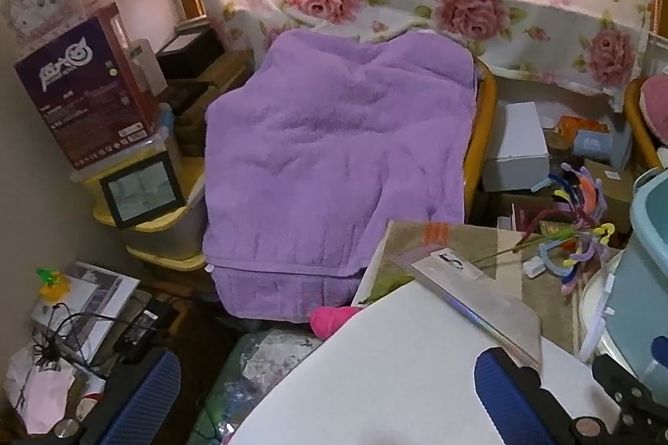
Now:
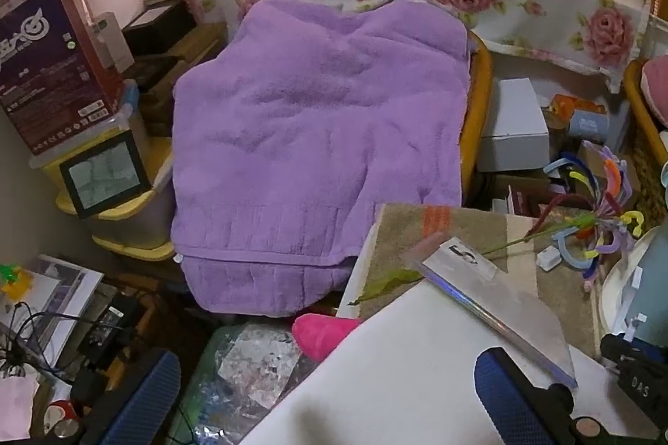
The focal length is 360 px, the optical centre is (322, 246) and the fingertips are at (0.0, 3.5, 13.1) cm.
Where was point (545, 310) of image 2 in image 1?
[528, 312]
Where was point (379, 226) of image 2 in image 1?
[386, 240]
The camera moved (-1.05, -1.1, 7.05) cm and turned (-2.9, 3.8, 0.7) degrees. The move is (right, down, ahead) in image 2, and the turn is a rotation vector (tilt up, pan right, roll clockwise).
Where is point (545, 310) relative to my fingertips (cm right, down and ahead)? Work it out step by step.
In image 1: (528, 312)
Lens distortion: too large to triangulate
Estimated depth ≈ 27.5 cm
Right of the camera ≈ 20.0 cm
Down from the camera ≈ 5.7 cm
Offset = (right, down, depth) − fingertips = (20.0, 5.7, 27.5) − (0.0, 3.5, 13.1) = (20.0, 2.2, 14.4) cm
Between the fingers? no
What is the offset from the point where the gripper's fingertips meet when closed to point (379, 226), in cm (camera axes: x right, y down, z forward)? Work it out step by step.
In image 1: (386, 240)
Lens distortion: small
Corrected for the turn = (386, 240) rotated by (2.9, -3.8, -0.7) degrees = (362, 221)
Disparity in x = 362 − 379 = -17 px
Pixels from centre = 362 − 322 = 40 px
Depth = (focal length × move right − pixels from centre × move ahead) / disparity = (360 × (-1.05) − 40 × 7.05) / (-17) = (-378 − 282) / (-17) = -660 / (-17) = 38.8 cm
Right of the camera = (x − centre x) × depth / focal length = (379 − 322) × 38.8 / 360 = 6.1 cm
Down from the camera = (y − centre y) × depth / focal length = (226 − 246) × 38.8 / 360 = -2.2 cm
Offset = (right, down, depth) − fingertips = (6.1, -2.2, 38.8) − (0.0, 3.5, 13.1) = (6.1, -5.7, 25.7) cm
Between the fingers? no
